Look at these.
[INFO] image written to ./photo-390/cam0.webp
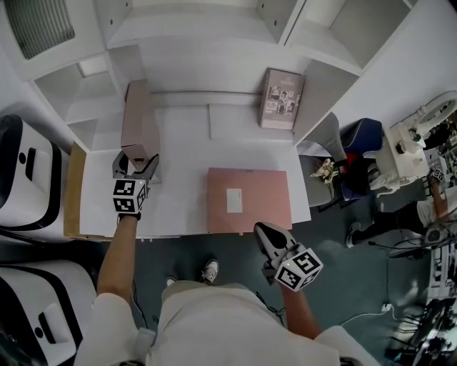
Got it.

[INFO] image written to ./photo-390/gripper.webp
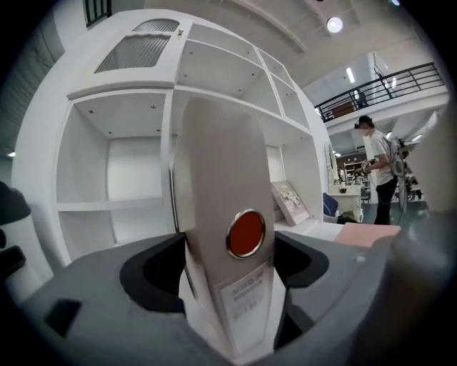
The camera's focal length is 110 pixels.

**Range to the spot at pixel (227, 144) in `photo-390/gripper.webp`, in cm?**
6.2

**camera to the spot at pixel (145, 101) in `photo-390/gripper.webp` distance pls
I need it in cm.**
18.8

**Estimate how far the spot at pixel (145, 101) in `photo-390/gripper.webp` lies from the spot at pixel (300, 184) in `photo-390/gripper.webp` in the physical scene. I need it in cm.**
80.3

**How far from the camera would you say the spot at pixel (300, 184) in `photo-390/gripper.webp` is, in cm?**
60.3

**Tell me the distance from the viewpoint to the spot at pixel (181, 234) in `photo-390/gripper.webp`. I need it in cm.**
8.4

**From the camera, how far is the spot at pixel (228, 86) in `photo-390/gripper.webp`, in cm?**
49.8

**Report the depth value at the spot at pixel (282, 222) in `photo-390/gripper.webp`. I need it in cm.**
57.1

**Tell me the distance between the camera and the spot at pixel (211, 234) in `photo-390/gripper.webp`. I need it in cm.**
5.4

